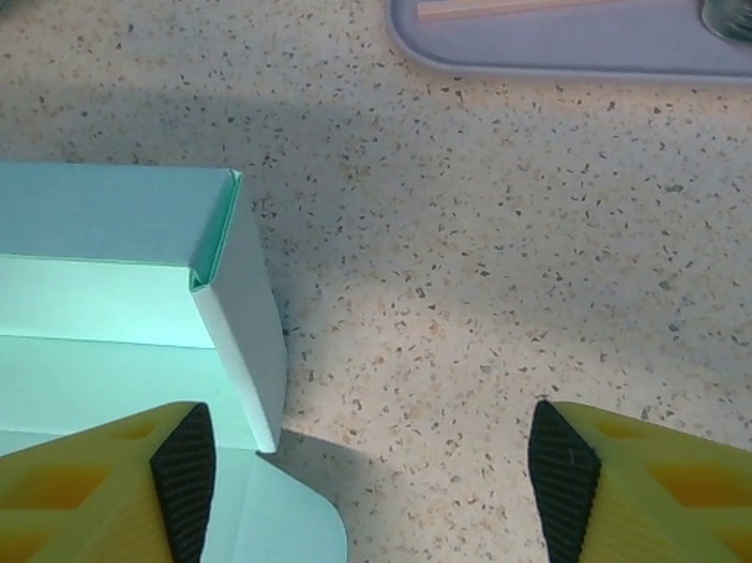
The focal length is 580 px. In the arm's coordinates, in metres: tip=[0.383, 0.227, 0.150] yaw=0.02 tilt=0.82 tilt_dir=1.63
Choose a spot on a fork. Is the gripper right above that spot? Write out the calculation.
Fork: at (735, 18)
Spot straight below the gripper: (390, 434)
Error right in the picture: about 0.167 m
Error up in the picture: about 0.180 m
Picture right, in the arm's axes = (cos(yaw), sin(yaw)) = (cos(0.02), sin(0.02)) = (1.000, 0.020)
Picture up, in the arm's axes = (-sin(yaw), cos(yaw)) = (-0.020, 1.000)
Move = error right * picture right + error up * picture up = 0.167 * (1.000, 0.020) + 0.180 * (-0.020, 1.000) = (0.163, 0.183) m
New position = tip + move = (0.383, 0.227) + (0.163, 0.183) = (0.546, 0.410) m
Distance to move = sqrt(0.163^2 + 0.183^2) = 0.245 m
Lined up (within 0.02 m)? 0.245 >= 0.02, so no
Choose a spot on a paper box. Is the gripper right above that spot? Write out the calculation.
Paper box: at (72, 299)
Spot straight below the gripper: (390, 434)
Error right in the picture: about -0.114 m
Error up in the picture: about 0.046 m
Picture right, in the arm's axes = (cos(yaw), sin(yaw)) = (cos(0.02), sin(0.02)) = (1.000, 0.020)
Picture up, in the arm's axes = (-sin(yaw), cos(yaw)) = (-0.020, 1.000)
Move = error right * picture right + error up * picture up = -0.114 * (1.000, 0.020) + 0.046 * (-0.020, 1.000) = (-0.115, 0.044) m
New position = tip + move = (0.383, 0.227) + (-0.115, 0.044) = (0.268, 0.271) m
Distance to move = sqrt((-0.115)^2 + 0.044^2) = 0.123 m
Lined up (within 0.02 m)? 0.123 >= 0.02, so no
